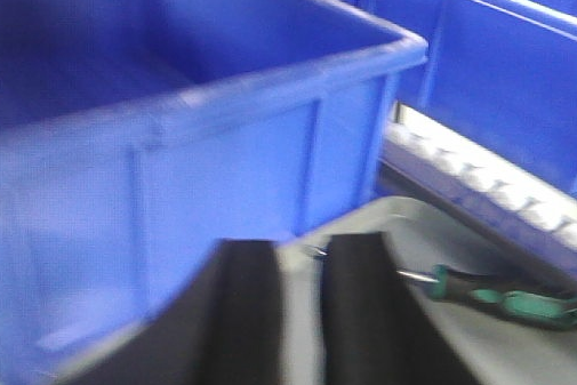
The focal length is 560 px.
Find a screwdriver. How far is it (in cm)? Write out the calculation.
Pixel: (515, 301)
Endpoints: (488, 313), (497, 275)
Apparent size = √((497 - 488)² + (313 - 275)²) = 39 px
Real size ≈ 2.8 cm
Depth = focal length × real size / apparent size = 560 × 2.8 / 39 = 40.2 cm
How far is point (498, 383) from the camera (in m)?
0.371
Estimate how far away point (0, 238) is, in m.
0.285
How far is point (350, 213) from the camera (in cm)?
49.5
